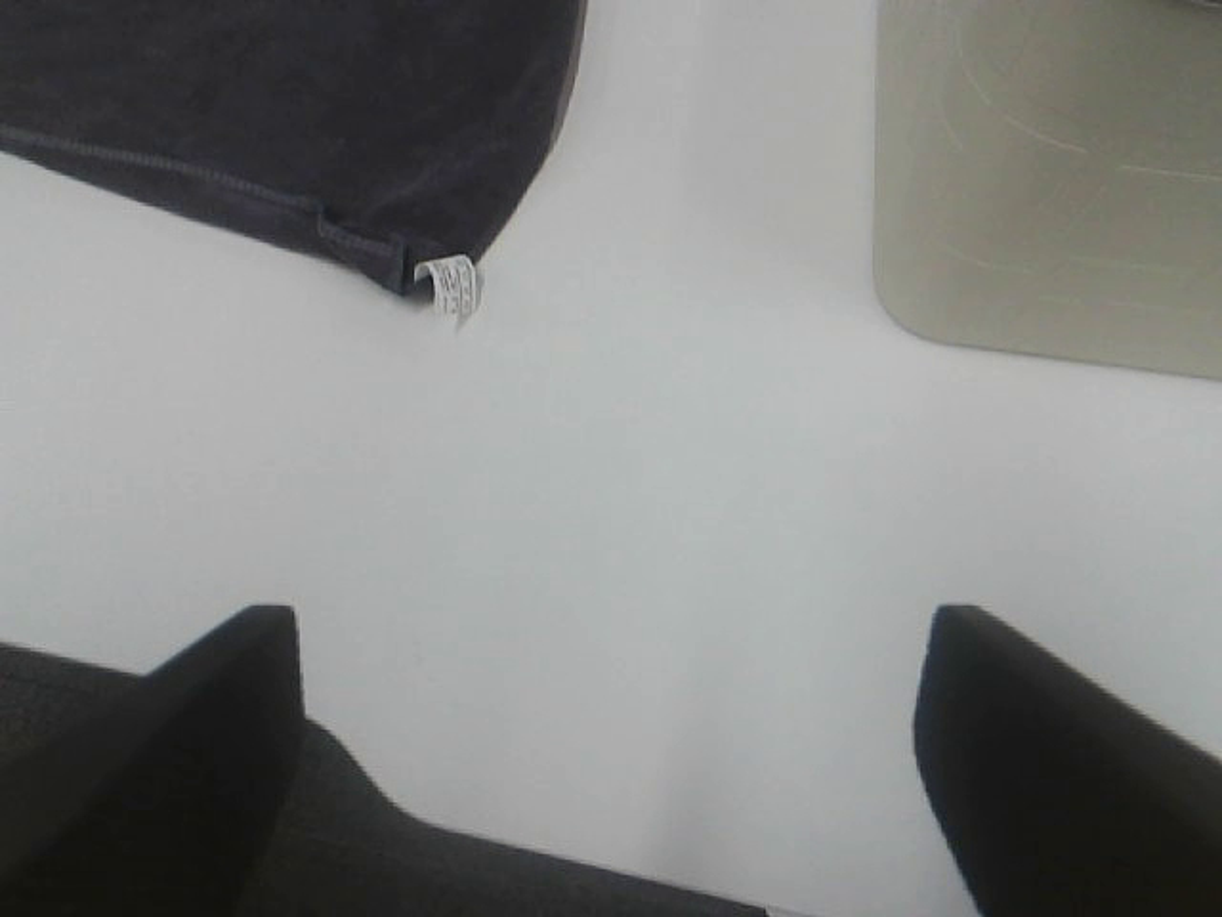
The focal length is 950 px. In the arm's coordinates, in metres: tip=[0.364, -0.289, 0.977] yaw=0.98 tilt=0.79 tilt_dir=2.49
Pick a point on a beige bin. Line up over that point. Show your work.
Beige bin: at (1051, 209)
Going straight down, the gripper lands at: (557, 789)
Offset right in the picture ≈ 0.155 m
Offset up in the picture ≈ 0.171 m
Picture right, in the arm's axes = (cos(yaw), sin(yaw)) = (cos(0.98), sin(0.98)) = (0.557, 0.830)
Picture up, in the arm's axes = (-sin(yaw), cos(yaw)) = (-0.830, 0.557)
Move = offset right × picture right + offset up × picture up = 0.155 × (0.557, 0.830) + 0.171 × (-0.830, 0.557) = (-0.056, 0.224) m
Goal = tip + move = (0.364, -0.289) + (-0.056, 0.224) = (0.308, -0.065) m
Distance to move = √((-0.056)² + 0.224²) = 0.231 m
Already lined up (within 0.02 m)? 0.231 ≥ 0.02, so no
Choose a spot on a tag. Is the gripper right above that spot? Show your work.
Tag: at (455, 276)
Going straight down, the gripper lands at: (557, 789)
Offset right in the picture ≈ -0.046 m
Offset up in the picture ≈ 0.199 m
Picture right, in the arm's axes = (cos(yaw), sin(yaw)) = (cos(0.98), sin(0.98)) = (0.557, 0.830)
Picture up, in the arm's axes = (-sin(yaw), cos(yaw)) = (-0.830, 0.557)
Move = offset right × picture right + offset up × picture up = -0.046 × (0.557, 0.830) + 0.199 × (-0.830, 0.557) = (-0.191, 0.073) m
Goal = tip + move = (0.364, -0.289) + (-0.191, 0.073) = (0.173, -0.216) m
Distance to move = √((-0.191)² + 0.073²) = 0.204 m
Lined up (within 0.02 m)? 0.204 ≥ 0.02, so no
